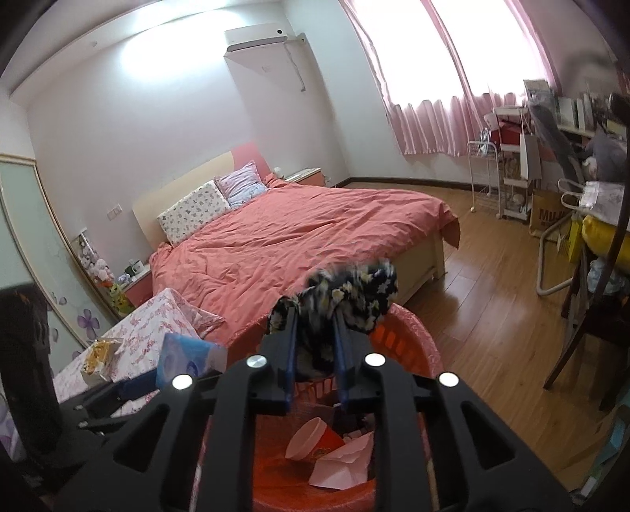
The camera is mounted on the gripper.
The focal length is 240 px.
Question: Guess how far the flowered black cloth at (350, 290) is from the lens. Give it in meters. Digits only.
Answer: 0.12

Question: Could you check if point (164, 261) is closer to the camera than 3 m?
Answer: yes

Question: how far away is point (164, 138) from the flowered black cloth at (350, 290)
Give it in meters. Digits only.
Answer: 2.66

Question: Depth of point (380, 69) from the viewer in meters? Digits only.
Answer: 1.82

Question: camera to point (164, 138) distance pls
Give it in meters. Digits only.
Answer: 1.91

Question: distance from camera to point (329, 441) in meters? Digits only.
Answer: 0.29

